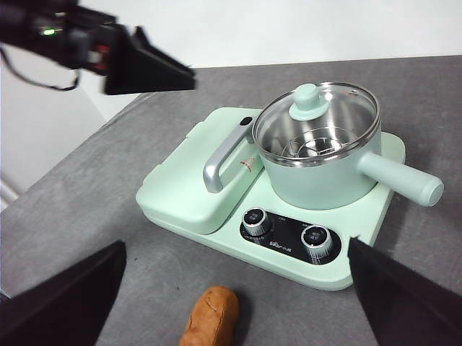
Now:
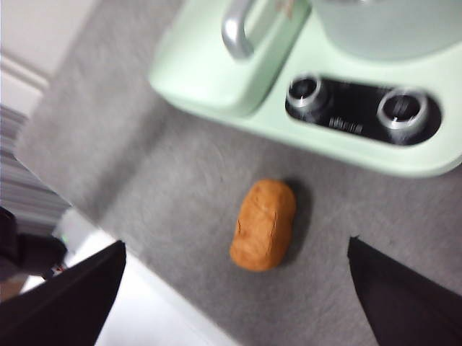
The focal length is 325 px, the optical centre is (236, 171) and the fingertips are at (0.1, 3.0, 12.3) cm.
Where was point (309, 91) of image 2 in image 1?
[257, 220]
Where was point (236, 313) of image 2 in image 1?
out of view
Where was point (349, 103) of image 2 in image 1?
[284, 231]
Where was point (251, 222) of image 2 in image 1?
[201, 318]
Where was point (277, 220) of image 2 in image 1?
[223, 318]
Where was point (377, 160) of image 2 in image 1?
[299, 273]
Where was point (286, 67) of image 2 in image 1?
[243, 203]
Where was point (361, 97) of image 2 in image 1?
[291, 227]
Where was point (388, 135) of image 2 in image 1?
[307, 255]
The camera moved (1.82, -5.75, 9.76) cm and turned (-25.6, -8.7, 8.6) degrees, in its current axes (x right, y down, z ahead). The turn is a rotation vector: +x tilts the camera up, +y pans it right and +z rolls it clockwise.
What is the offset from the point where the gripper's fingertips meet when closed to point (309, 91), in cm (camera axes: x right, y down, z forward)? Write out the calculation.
Same point in image 1: (257, 220)
Lens distortion: small
Corrected for the turn = (257, 220) rotated by (25.6, 8.7, -8.6) degrees = (306, 63)
Parallax in y = 63 - 91 = -28 px
Pixels from centre = 63 - 171 = -108 px
Depth = (focal length * move down - pixels from centre * move ahead) / parallax = (325 * (-5.75) - (-108) * 9.76) / (-28) = (-1868.75 - (-1054.08)) / (-28) = -814.67 / (-28) = 29.1 cm
Right of the camera = (x - centre x) * depth / focal length = (309 - 236) * 29.1 / 325 = 6.5 cm
Down from the camera = (y - centre y) * depth / focal length = (91 - 171) * 29.1 / 325 = -7.2 cm
Offset = (right, down, depth) - fingertips = (6.5, -7.2, 29.1) - (0.1, 3.0, 12.3) = (6.4, -10.2, 16.8) cm
Between the fingers? no
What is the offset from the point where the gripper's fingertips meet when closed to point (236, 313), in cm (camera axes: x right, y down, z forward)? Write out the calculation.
Same point in image 1: out of view, so can't triangulate
Depth ~ 33.9 cm
Right of the camera = (x - centre x) * depth / focal length = (236 - 236) * 33.9 / 325 = 0.0 cm
Down from the camera = (y - centre y) * depth / focal length = (313 - 171) * 33.9 / 325 = 14.8 cm
Offset = (right, down, depth) - fingertips = (0.0, 14.8, 33.9) - (0.1, 3.0, 12.3) = (-0.1, 11.8, 21.6) cm
Between the fingers? no
